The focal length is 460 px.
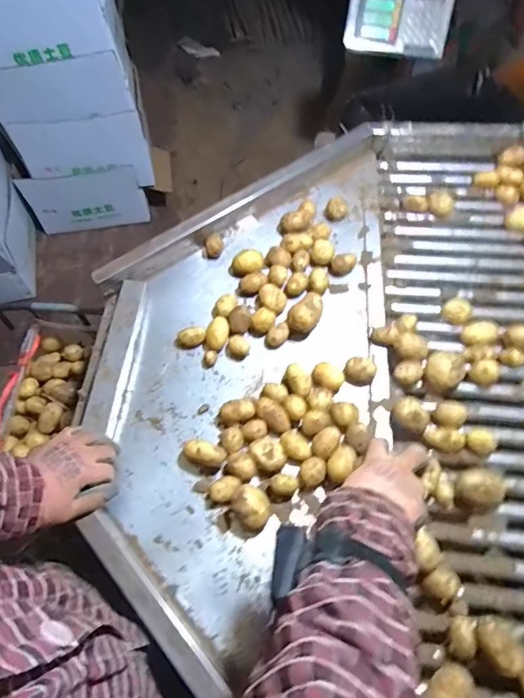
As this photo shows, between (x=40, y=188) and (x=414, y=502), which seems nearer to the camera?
(x=414, y=502)

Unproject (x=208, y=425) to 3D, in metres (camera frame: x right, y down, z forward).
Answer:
(-0.074, 0.103, 0.635)

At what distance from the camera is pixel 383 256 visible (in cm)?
74.4

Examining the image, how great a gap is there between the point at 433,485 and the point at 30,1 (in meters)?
1.266

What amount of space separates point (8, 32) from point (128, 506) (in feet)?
3.701

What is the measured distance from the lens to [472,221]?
77.0 cm

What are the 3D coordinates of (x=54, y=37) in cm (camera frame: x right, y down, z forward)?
(-49.8, -75.0, 104.7)

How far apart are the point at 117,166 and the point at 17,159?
1.013 feet

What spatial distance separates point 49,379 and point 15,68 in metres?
0.848

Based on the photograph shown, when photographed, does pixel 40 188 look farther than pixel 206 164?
No

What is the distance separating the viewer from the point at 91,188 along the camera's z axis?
57.13 inches

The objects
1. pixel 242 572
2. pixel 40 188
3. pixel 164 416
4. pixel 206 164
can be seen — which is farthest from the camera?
pixel 206 164

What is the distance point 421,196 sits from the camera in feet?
2.573

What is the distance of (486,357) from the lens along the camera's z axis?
0.635 m

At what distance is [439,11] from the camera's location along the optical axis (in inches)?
43.76

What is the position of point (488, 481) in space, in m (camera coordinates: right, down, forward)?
(0.257, 0.150, 0.549)

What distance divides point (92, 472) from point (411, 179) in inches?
27.79

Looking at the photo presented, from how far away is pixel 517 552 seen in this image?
0.558 m

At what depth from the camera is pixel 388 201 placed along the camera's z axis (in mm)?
803

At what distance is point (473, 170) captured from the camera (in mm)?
816

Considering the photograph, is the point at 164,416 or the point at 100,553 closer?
the point at 100,553

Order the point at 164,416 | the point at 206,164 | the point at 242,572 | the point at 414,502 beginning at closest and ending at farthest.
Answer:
the point at 414,502 < the point at 242,572 < the point at 164,416 < the point at 206,164

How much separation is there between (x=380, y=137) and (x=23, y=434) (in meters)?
0.805
